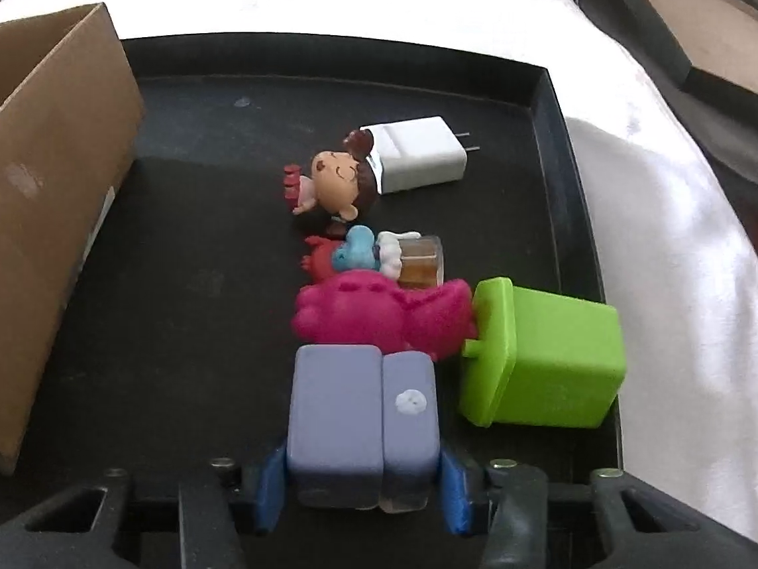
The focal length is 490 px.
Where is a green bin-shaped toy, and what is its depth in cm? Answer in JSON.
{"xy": [547, 353], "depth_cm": 13.3}
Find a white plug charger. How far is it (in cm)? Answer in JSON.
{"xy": [421, 154], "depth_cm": 21.6}
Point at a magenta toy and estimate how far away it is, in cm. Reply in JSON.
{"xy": [385, 313], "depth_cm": 14.8}
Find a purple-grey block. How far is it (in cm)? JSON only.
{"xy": [362, 426], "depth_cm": 11.0}
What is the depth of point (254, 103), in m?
0.259
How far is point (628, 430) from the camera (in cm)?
15.4
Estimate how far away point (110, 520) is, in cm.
6.7
